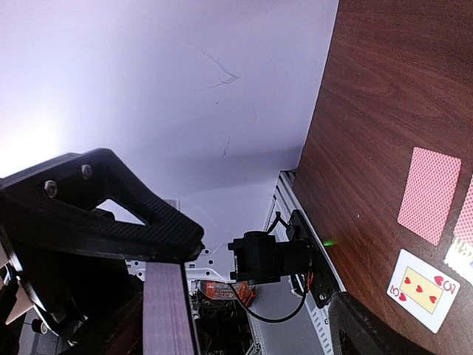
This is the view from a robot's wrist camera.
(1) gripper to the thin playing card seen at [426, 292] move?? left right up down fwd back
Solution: right 19.2 cm, down 10.1 cm, forward 6.5 cm
